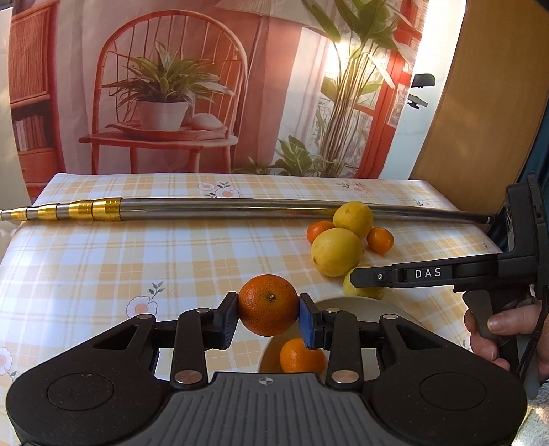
Q: Please report the distance between the lens and the surface at (334, 14).
A: 509 millimetres
Q: Checking: how far is the surface at (334, 14) from the surface at (394, 143)?
A: 448 millimetres
Q: How far is the surface at (132, 342) from where the picture was taken?
A: 68 millimetres
